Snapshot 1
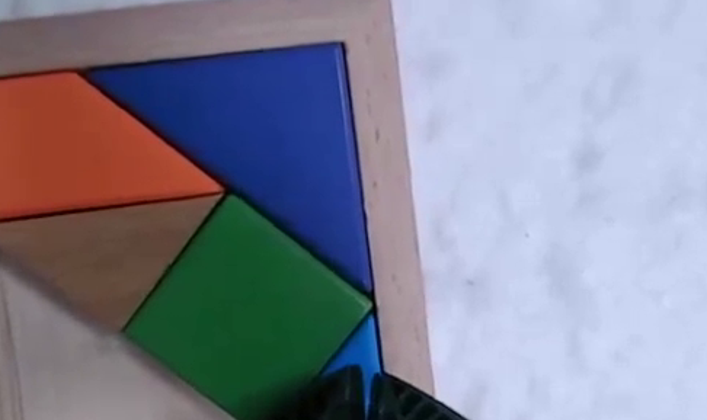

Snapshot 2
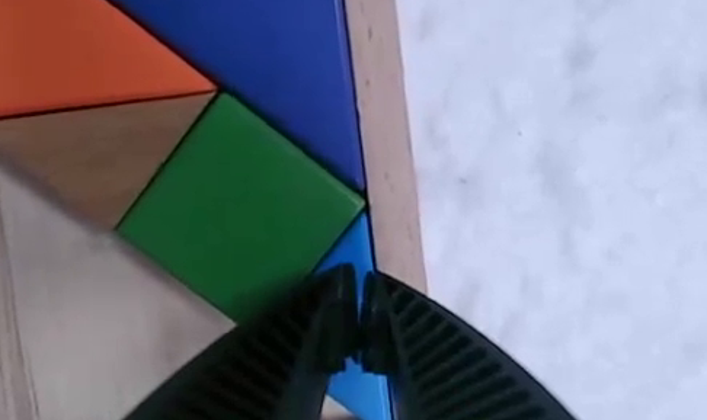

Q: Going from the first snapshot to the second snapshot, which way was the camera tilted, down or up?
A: Down.
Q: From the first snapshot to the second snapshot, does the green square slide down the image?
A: No.
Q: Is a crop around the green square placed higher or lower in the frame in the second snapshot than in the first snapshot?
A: Higher.
